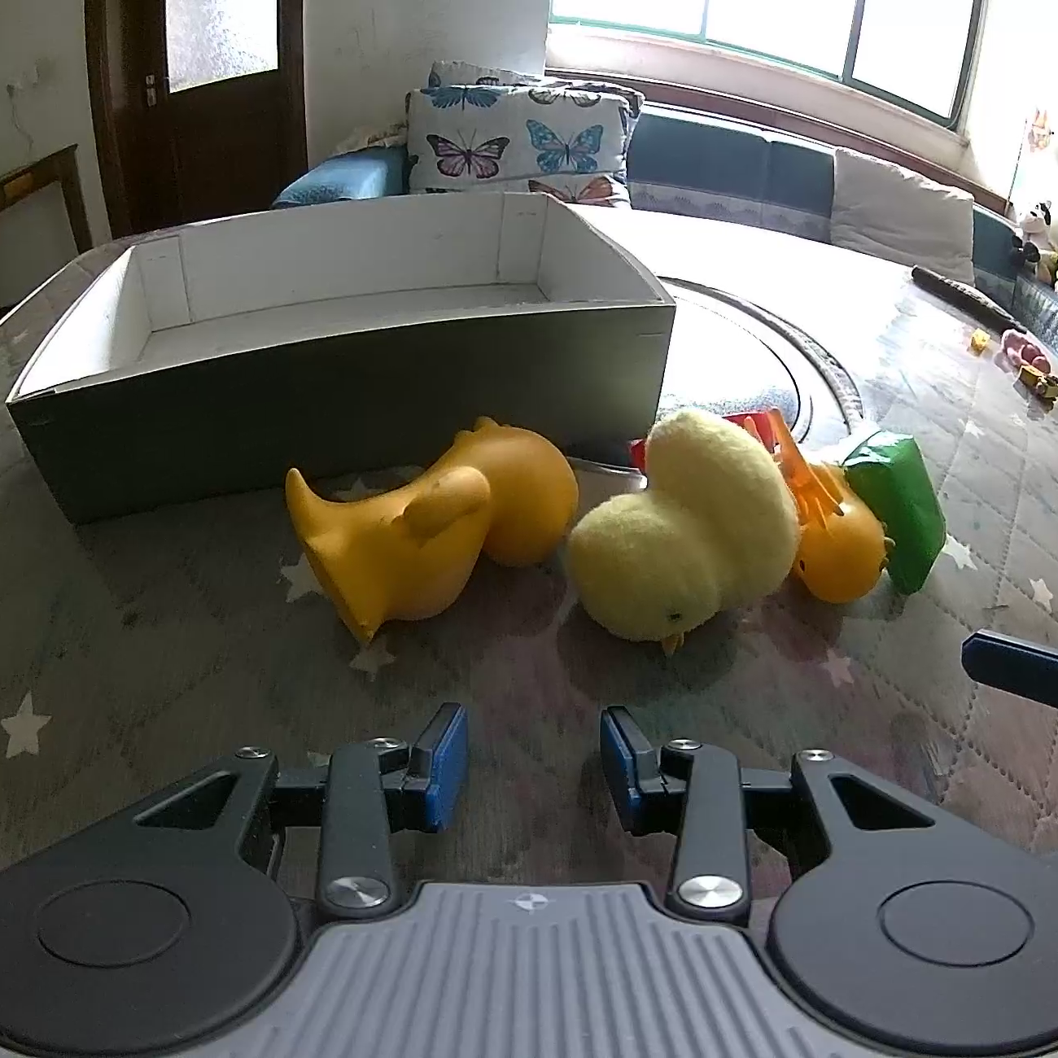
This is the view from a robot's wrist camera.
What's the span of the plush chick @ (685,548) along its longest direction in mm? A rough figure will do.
76
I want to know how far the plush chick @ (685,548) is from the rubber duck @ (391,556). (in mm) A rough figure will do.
84
